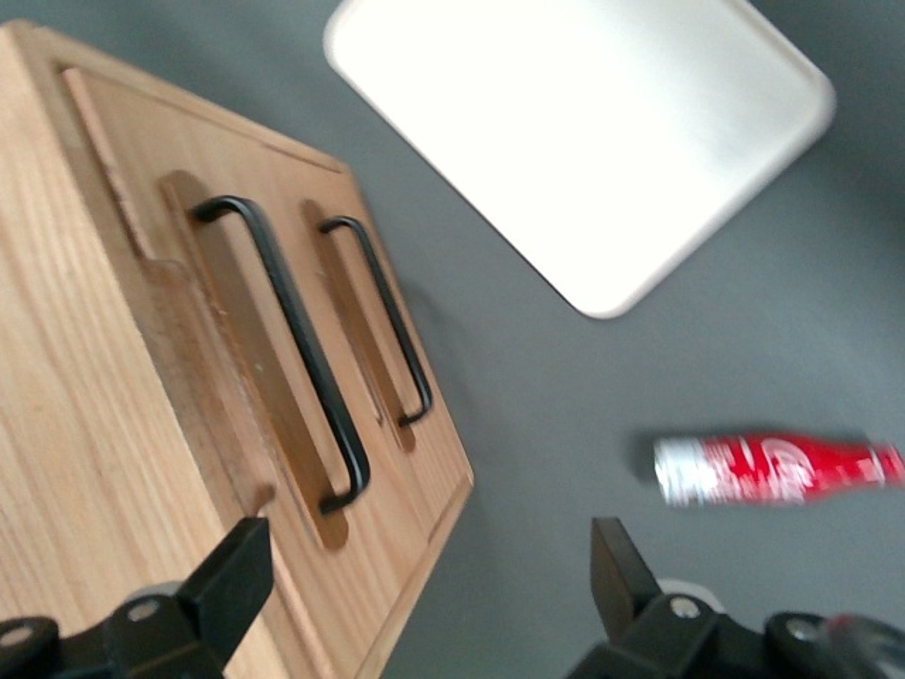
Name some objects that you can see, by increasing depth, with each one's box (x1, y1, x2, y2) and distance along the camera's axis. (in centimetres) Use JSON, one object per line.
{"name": "wooden cabinet", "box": [0, 23, 472, 678], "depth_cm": 25.4}
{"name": "red bottle", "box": [655, 434, 905, 506], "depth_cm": 45.1}
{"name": "white tray", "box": [325, 0, 834, 317], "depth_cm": 48.0}

